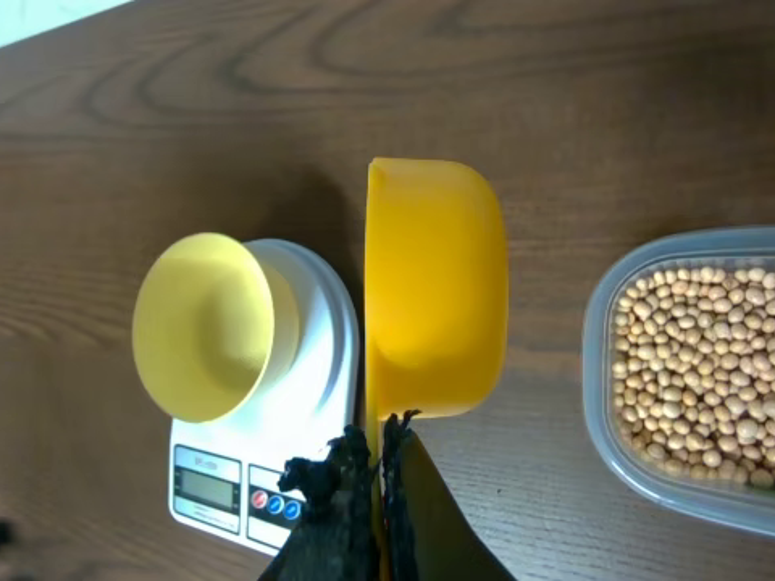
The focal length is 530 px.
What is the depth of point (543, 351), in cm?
31.2
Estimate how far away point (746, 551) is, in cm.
25.8
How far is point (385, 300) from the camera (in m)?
0.09
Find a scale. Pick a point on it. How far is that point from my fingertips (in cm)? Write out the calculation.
Where the fingertips would meet: at (360, 480), depth ≈ 9.5 cm
Scale: at (231, 451), depth ≈ 38.0 cm
Forward = object depth − fingertip depth = 38.0 − 9.5 = 28.5 cm
Right of the fingertips ≈ -9.4 cm
Down from the fingertips ≈ 8.4 cm
Straight-line distance = √(forward² + right² + down²) = √(28.5² + (-9.4)² + 8.4²) = 31.2 cm
